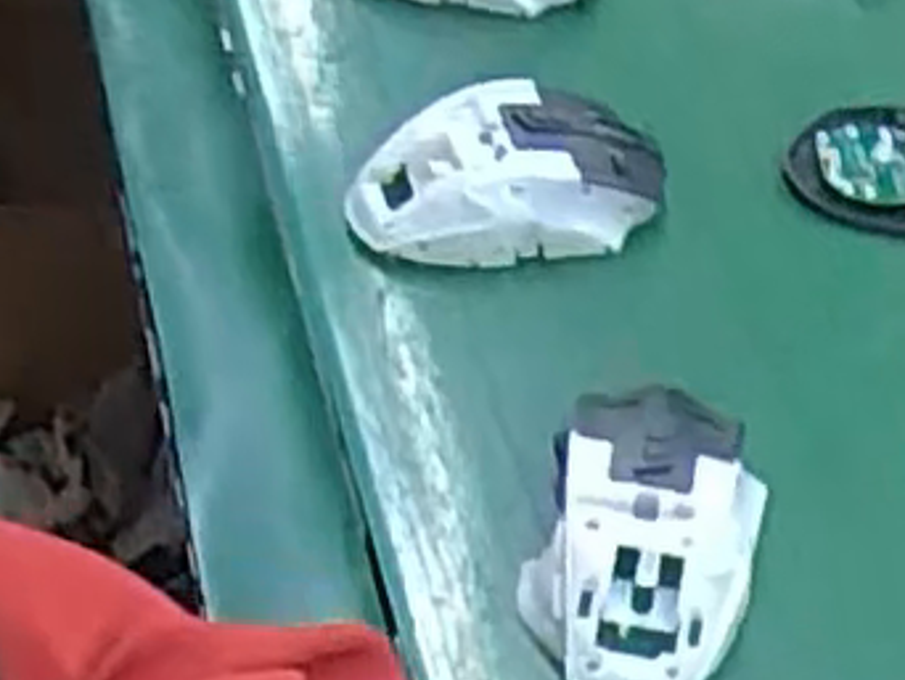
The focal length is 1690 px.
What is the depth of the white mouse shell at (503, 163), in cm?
61.6
